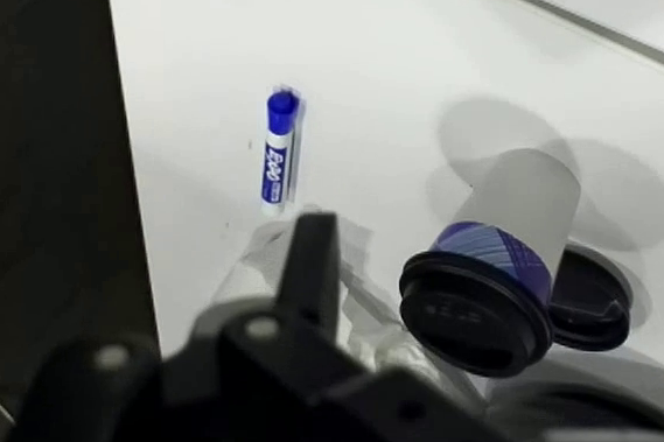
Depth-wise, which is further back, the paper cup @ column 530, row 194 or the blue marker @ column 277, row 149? the blue marker
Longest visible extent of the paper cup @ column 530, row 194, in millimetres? approx. 117 millimetres
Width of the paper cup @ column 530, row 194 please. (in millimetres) approx. 62 millimetres
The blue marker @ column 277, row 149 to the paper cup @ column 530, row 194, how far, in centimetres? approx. 18.3 centimetres
